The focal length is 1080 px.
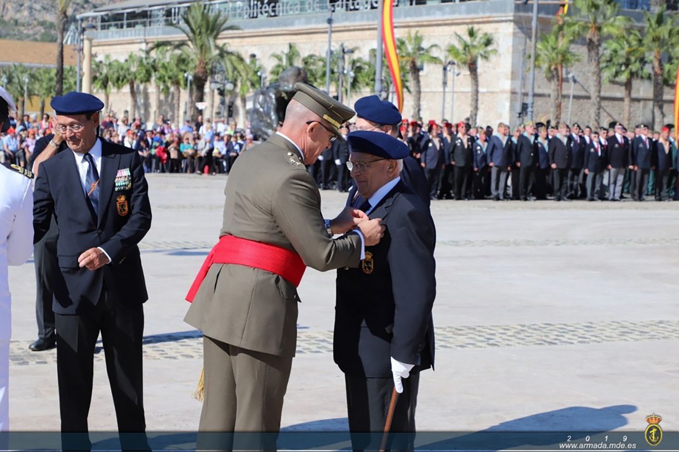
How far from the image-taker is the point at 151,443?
6.26 m

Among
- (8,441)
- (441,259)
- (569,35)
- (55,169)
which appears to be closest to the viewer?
(8,441)

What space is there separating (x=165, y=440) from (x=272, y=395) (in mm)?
1753

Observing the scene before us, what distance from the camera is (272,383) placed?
4.80 m

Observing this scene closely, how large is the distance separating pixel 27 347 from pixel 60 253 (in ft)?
9.65

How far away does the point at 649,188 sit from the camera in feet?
102

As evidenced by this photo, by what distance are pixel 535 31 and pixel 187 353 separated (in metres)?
32.0

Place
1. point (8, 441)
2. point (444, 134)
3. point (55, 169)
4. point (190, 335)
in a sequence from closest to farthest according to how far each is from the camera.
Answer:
point (8, 441) → point (55, 169) → point (190, 335) → point (444, 134)

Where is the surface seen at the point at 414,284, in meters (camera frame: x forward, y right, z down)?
(4.89, 0.34, 0.26)

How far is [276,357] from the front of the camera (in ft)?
15.8

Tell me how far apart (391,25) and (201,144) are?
1358 centimetres

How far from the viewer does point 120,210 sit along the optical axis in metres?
6.06

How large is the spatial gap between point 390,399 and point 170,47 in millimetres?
72729

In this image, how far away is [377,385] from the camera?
16.4ft

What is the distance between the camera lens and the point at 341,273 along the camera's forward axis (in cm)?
512

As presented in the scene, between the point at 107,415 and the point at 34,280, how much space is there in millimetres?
5831

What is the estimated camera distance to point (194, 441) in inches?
248

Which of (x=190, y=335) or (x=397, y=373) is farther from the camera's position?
(x=190, y=335)

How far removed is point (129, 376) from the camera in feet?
19.6

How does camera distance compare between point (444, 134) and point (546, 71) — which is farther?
point (546, 71)

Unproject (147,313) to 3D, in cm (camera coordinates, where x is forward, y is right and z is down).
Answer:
(1031, -184, 84)

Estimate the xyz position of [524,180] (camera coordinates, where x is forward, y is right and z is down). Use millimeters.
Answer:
(27281, 4680, -1145)

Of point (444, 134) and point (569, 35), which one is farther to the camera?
point (569, 35)
